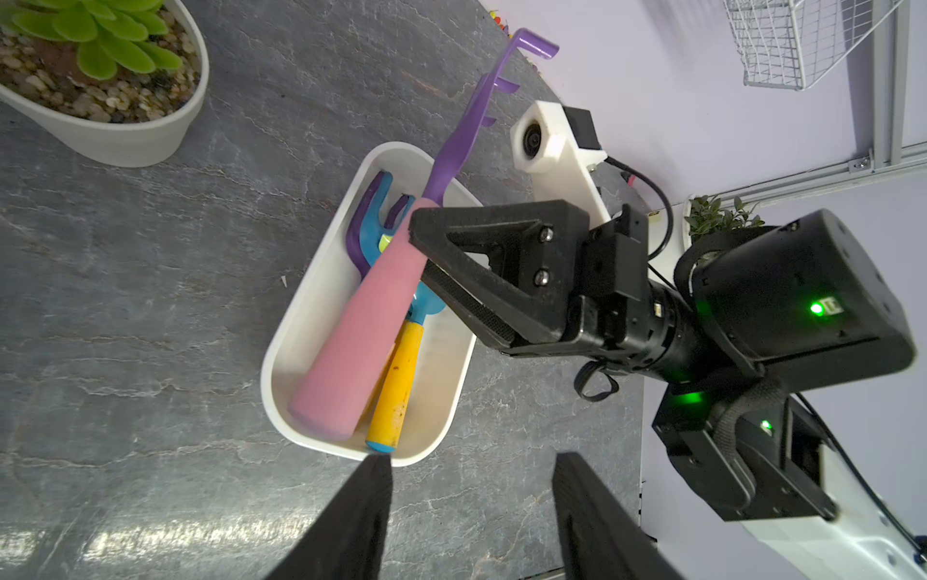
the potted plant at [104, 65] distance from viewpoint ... 146 millimeters.
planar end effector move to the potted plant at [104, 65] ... Left 163 millimeters, then up 105 millimeters.
